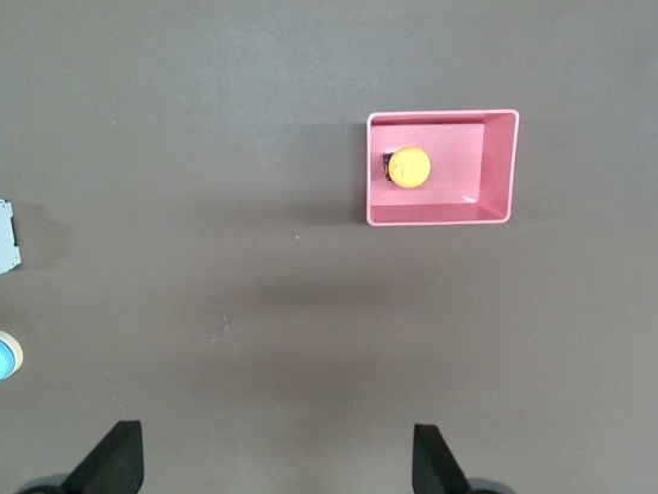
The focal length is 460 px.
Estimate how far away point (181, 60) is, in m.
0.48
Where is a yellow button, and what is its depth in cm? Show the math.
Location: (408, 168)
Edge pixels: (388, 167), (430, 167)
Span in the image = 430 - 388 = 42 px
True span ≈ 3.9 cm
Depth = focal length × true span / span in the image = 460 × 3.9 / 42 = 42.7 cm
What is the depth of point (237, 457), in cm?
62.4
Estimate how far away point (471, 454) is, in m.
0.62
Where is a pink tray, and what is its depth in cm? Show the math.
Location: (469, 144)
Edge pixels: (368, 169), (513, 166)
Span in the image = √((513 - 368)² + (169 - 166)²) = 145 px
True span ≈ 15.0 cm
Depth = focal length × true span / span in the image = 460 × 15.0 / 145 = 47.6 cm
